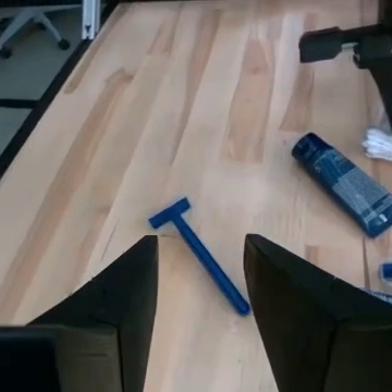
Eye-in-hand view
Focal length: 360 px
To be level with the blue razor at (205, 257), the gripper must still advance 15.0 cm.
